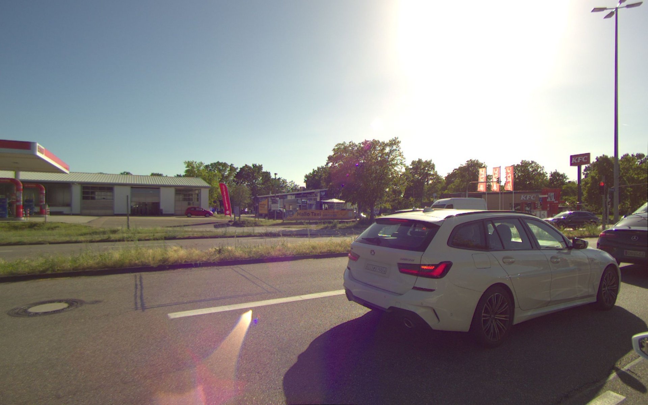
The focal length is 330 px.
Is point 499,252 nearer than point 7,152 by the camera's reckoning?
Yes

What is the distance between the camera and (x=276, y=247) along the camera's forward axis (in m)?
9.56

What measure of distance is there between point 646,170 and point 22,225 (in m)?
92.8

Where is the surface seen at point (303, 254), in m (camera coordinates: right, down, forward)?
(-0.66, 1.34, 9.44)

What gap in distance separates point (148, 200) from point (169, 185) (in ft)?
12.6

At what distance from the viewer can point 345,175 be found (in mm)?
30789

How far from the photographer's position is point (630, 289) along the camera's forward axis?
6.13 meters

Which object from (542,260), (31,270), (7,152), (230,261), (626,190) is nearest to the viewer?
(542,260)

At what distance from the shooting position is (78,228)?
2138 centimetres

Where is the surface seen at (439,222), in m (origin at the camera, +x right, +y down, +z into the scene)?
(1.24, 0.18, 3.64)

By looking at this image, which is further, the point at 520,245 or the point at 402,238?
the point at 520,245

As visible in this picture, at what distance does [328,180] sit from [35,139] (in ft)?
80.4

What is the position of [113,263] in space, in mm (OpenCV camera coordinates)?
(-4713, 1248, 7366)

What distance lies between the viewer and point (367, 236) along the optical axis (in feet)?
13.1

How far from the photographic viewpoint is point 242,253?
8.85 metres

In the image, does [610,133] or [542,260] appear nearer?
[542,260]

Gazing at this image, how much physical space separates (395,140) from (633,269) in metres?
26.5

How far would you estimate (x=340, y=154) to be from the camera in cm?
3209

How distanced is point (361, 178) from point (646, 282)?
949 inches

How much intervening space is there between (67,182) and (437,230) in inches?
2200

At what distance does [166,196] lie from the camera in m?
52.0

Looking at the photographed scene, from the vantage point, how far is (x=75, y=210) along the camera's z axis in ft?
152

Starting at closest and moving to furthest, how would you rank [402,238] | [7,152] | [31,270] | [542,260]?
1. [402,238]
2. [542,260]
3. [31,270]
4. [7,152]
